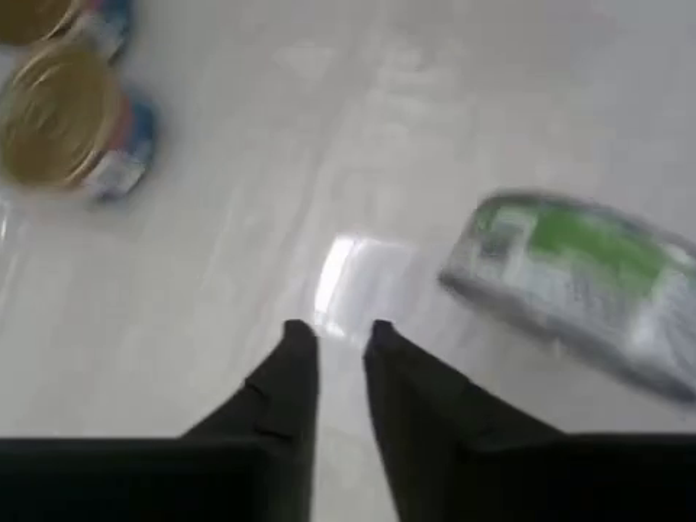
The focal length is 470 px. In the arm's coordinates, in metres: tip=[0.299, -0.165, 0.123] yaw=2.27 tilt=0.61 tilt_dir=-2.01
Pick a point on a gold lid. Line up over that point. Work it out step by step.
Gold lid: at (61, 99)
Going straight down, the gripper lands at: (390, 354)
Error right in the image ≈ -0.164 m
Error up in the image ≈ 0.137 m
Image right, in the arm's axes = (cos(yaw), sin(yaw)) = (cos(2.27), sin(2.27)) = (-0.644, 0.765)
Image up, in the arm's axes = (-sin(yaw), cos(yaw)) = (-0.765, -0.644)
Move = error right × image right + error up × image up = -0.164 × (-0.644, 0.765) + 0.137 × (-0.765, -0.644) = (0.001, -0.214) m
New position = tip + move = (0.299, -0.165) + (0.001, -0.214) = (0.300, -0.379) m
Distance to move = √(0.001² + (-0.214)²) = 0.214 m
Lined up before the move (within 0.02 m)? 0.214 ≥ 0.02, so no
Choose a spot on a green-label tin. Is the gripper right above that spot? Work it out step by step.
Green-label tin: at (586, 276)
Going straight down, the gripper lands at: (390, 354)
Error right in the image ≈ 0.062 m
Error up in the image ≈ 0.019 m
Image right, in the arm's axes = (cos(yaw), sin(yaw)) = (cos(2.27), sin(2.27)) = (-0.644, 0.765)
Image up, in the arm's axes = (-sin(yaw), cos(yaw)) = (-0.765, -0.644)
Move = error right × image right + error up × image up = 0.062 × (-0.644, 0.765) + 0.019 × (-0.765, -0.644) = (-0.054, 0.035) m
New position = tip + move = (0.299, -0.165) + (-0.054, 0.035) = (0.245, -0.130) m
Distance to move = √((-0.054)² + 0.035²) = 0.064 m
Lined up (within 0.02 m)? 0.064 ≥ 0.02, so no
